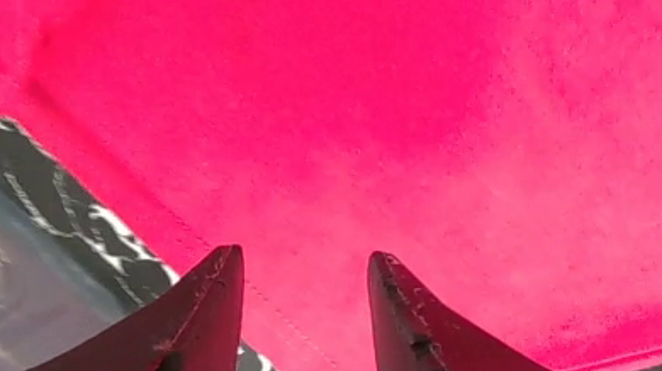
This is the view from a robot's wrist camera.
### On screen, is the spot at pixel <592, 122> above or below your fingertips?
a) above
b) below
a)

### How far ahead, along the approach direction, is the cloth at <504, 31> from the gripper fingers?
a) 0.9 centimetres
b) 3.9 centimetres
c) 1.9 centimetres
b)

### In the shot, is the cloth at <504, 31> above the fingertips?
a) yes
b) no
a)

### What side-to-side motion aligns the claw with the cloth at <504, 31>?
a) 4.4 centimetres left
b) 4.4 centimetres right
b)

